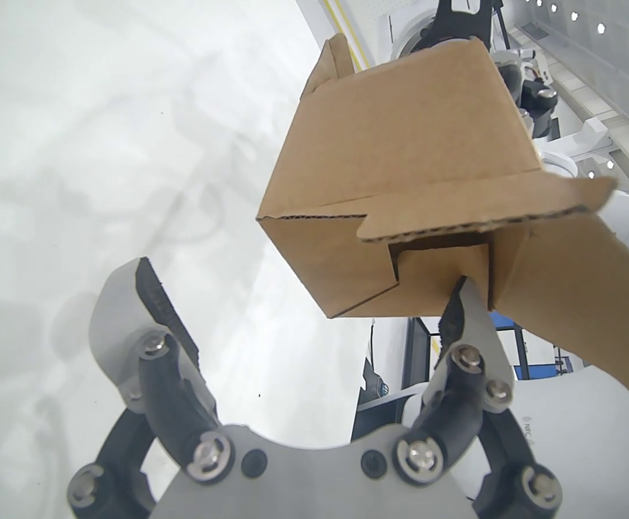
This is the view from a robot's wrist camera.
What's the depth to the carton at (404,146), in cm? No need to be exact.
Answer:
8 cm
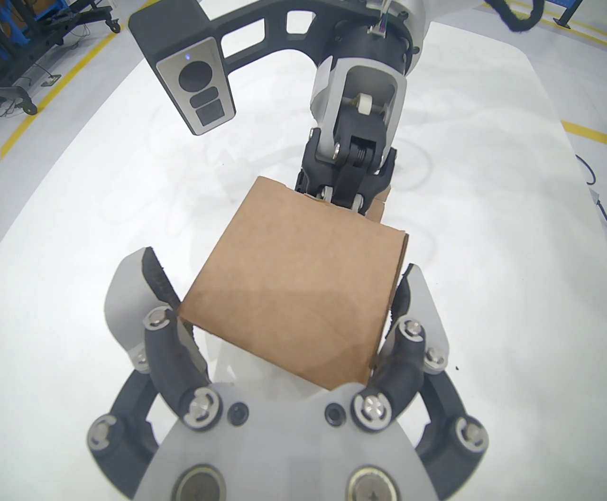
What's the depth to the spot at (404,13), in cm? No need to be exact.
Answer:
12 cm
